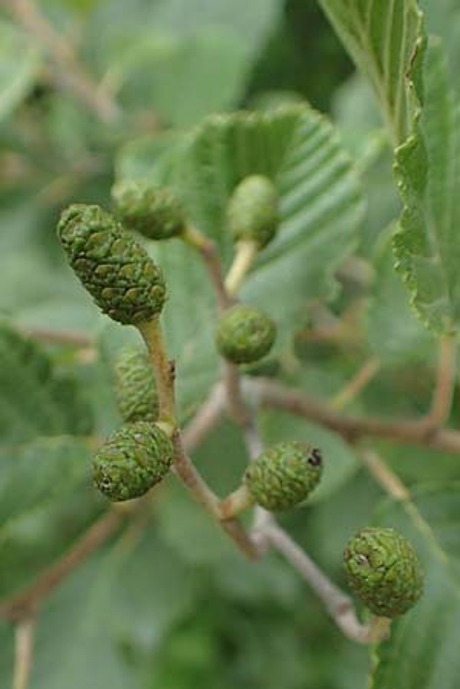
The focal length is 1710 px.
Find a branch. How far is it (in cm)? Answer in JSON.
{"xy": [178, 446], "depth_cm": 23.6}
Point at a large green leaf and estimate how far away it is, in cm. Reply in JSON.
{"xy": [299, 196], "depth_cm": 32.2}
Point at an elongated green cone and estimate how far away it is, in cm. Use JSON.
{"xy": [111, 265], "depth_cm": 22.3}
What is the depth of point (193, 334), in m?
0.32
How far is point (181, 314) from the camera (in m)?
0.32
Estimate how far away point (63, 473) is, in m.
0.32
